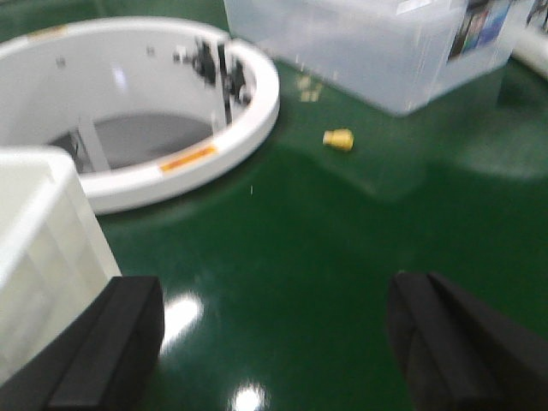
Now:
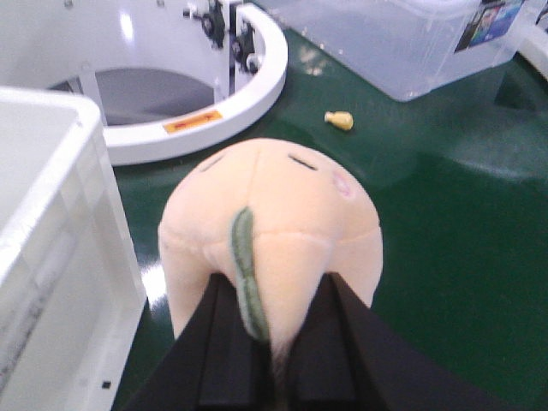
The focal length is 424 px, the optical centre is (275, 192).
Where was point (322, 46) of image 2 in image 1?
[316, 71]
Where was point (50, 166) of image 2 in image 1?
[16, 224]
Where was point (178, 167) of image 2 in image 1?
[179, 206]
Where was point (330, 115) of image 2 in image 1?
[329, 137]
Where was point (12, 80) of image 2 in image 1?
[11, 140]
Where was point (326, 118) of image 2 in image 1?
[325, 141]
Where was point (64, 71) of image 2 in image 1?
[62, 125]
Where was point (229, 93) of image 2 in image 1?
[227, 127]
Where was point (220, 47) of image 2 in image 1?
[213, 85]
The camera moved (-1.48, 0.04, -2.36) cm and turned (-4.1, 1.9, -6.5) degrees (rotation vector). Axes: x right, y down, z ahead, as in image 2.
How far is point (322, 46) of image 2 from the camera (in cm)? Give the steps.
Same point in image 1: (316, 71)
Lens distortion: small
With the camera's turn undone = (316, 71) rotated by (4.1, -1.9, 6.5) degrees = (318, 43)
Disparity in x = 318 - 322 = -4 px, too small to triangulate
Depth by eye: about 84.3 cm
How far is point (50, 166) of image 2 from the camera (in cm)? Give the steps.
Same point in image 1: (16, 224)
Lens distortion: small
With the camera's turn undone = (16, 224) rotated by (4.1, -1.9, 6.5) degrees = (-4, 163)
Disparity in x = -4 - 50 = -54 px
Pixels from centre = -4 - 275 = -279 px
Depth = (focal length * move right - pixels from centre * move ahead) / disparity = (424 * (-1.48) - (-279) * (-2.36)) / (-54) = (-627.52 - 658.44) / (-54) = -1285.96 / (-54) = 23.8 cm
